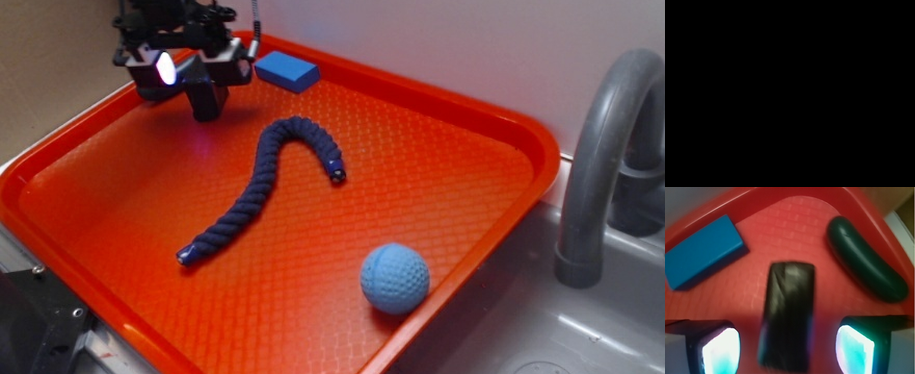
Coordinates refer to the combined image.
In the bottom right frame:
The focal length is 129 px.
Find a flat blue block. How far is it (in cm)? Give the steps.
Location: (702, 255)
Endpoints: (689, 236), (712, 273)
Apparent size = √((712 − 689)² + (273 − 236)²) = 44 px
Actual size ≈ 3.2 cm
Depth = focal length × actual size / apparent size = 129 × 3.2 / 44 = 9.4 cm
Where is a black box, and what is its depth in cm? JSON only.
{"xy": [788, 315], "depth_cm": 5.6}
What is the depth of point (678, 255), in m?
0.088
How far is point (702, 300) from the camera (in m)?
0.097
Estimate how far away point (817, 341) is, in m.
0.095
